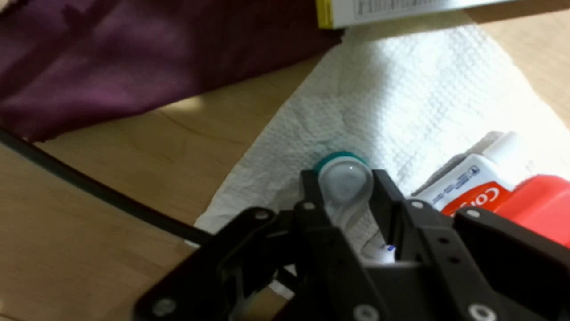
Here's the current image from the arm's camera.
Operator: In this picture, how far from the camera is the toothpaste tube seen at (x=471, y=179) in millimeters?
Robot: 167 mm
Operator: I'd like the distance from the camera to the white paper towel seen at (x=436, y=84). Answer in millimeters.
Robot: 161 mm
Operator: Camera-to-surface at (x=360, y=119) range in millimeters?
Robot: 167 mm
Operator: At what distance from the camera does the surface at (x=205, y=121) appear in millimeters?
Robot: 168 mm
